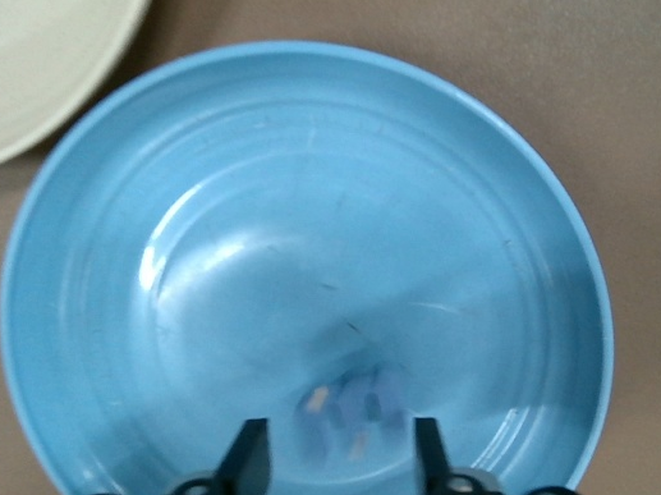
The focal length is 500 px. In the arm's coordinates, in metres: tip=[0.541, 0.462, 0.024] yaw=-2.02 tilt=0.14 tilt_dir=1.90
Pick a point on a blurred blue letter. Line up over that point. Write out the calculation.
Blurred blue letter: at (350, 418)
Where the gripper would land: (348, 410)
Error right in the image ≈ 0.001 m
Error up in the image ≈ -0.004 m
Image right, in the arm's axes = (cos(yaw), sin(yaw)) = (cos(-2.02), sin(-2.02)) = (-0.434, -0.901)
Image up, in the arm's axes = (-sin(yaw), cos(yaw)) = (0.901, -0.434)
Move = error right × image right + error up × image up = 0.001 × (-0.434, -0.901) + (-0.004) × (0.901, -0.434) = (-0.004, 0.001) m
New position = tip + move = (0.541, 0.462) + (-0.004, 0.001) = (0.537, 0.463) m
Length of the move = √((-0.004)² + 0.001²) = 0.004 m
Lined up before moving (within 0.02 m)? 0.004 < 0.02, so yes
